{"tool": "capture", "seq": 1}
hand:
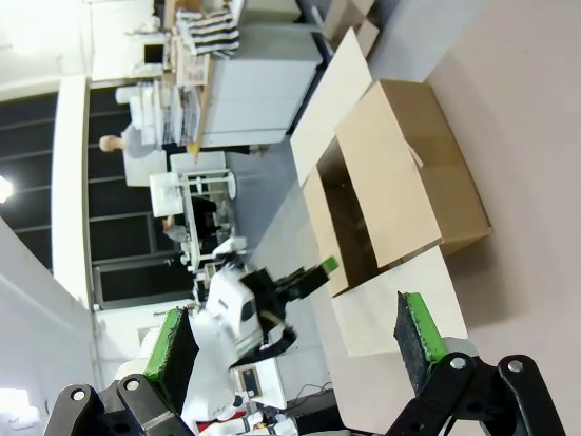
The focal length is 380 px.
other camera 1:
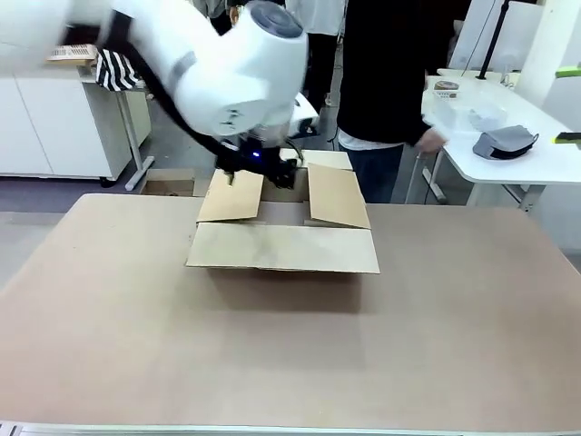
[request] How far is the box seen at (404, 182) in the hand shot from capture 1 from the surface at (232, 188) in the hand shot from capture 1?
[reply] Estimated: 4.58m.
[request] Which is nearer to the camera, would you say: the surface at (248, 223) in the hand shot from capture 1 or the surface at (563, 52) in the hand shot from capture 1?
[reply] The surface at (563, 52) in the hand shot from capture 1 is closer.
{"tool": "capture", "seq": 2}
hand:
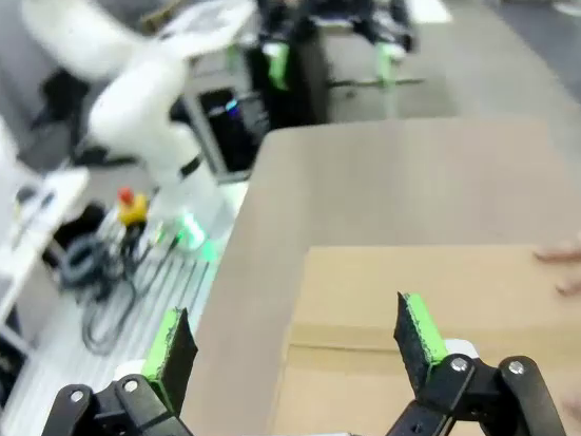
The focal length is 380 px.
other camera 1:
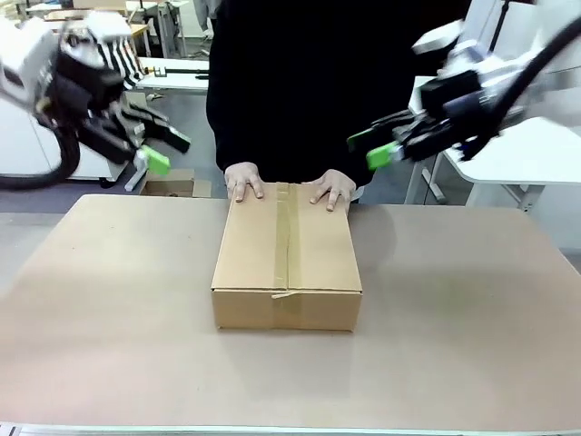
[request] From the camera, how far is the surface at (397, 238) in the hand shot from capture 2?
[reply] About 0.55m from the camera.
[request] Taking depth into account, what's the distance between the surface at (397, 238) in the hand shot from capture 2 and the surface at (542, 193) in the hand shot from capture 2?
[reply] Roughly 0.27m.
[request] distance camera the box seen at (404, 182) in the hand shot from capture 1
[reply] Estimated at 0.50m.
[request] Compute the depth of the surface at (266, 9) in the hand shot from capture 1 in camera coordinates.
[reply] Its depth is about 2.53m.
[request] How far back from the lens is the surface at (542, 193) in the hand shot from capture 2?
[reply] 0.54m, roughly.
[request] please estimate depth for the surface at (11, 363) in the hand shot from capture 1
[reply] About 1.85m.
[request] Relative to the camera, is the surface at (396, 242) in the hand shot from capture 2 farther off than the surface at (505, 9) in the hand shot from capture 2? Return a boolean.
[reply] false
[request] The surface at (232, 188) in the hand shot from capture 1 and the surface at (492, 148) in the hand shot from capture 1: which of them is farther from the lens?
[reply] That would be the surface at (232, 188) in the hand shot from capture 1.
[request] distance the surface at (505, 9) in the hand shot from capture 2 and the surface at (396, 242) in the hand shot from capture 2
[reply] Around 3.89m, point to point.
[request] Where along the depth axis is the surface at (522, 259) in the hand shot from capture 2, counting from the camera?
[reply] It's roughly 0.35m from the lens.
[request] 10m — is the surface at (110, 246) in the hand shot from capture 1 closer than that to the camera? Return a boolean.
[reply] true
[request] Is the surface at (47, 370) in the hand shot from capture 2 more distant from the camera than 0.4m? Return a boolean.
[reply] true
